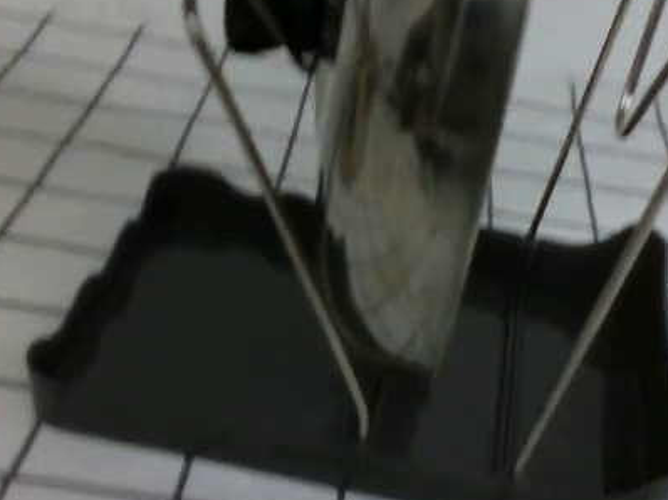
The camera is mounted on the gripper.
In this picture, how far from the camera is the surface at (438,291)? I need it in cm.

Close to 24.1 cm.

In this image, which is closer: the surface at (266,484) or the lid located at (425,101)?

I'd say the lid located at (425,101).

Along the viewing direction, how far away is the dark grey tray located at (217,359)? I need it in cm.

I'd say 36.0 cm.

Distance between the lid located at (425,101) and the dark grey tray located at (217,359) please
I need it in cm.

Somewhere around 17.0 cm.

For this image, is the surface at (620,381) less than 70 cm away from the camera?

Yes

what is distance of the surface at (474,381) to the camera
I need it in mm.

Estimated at 365 mm.

